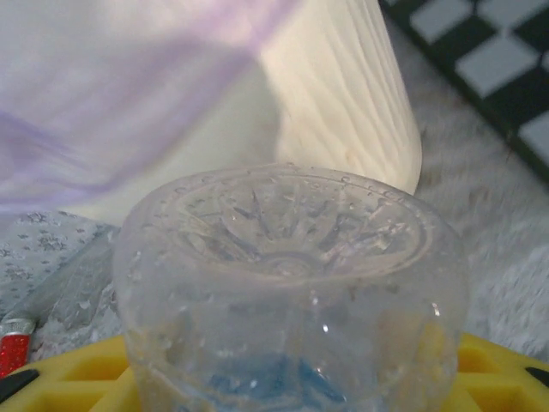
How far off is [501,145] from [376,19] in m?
0.157

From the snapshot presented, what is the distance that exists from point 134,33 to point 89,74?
1.7cm

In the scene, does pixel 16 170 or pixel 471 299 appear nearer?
pixel 16 170

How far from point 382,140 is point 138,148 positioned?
0.148m

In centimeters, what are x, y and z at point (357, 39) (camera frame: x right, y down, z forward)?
(3.8, -7.8, 15.7)

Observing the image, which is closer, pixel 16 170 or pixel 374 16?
pixel 16 170

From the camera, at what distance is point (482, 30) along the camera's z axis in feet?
0.865

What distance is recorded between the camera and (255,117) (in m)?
0.132

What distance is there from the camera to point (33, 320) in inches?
22.95

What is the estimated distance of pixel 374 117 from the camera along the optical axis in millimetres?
191

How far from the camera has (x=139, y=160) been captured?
11.9 centimetres

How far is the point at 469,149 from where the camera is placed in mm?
275

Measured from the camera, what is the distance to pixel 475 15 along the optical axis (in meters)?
0.272

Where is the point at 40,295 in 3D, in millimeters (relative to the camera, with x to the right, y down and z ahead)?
(-445, 169, 628)

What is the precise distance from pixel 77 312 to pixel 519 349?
575 mm

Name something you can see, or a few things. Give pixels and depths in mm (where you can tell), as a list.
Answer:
- bin [343,103]: 164 mm
- clear bottle [292,284]

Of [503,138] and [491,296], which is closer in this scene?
[491,296]

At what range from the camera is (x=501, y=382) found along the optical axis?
0.058 m
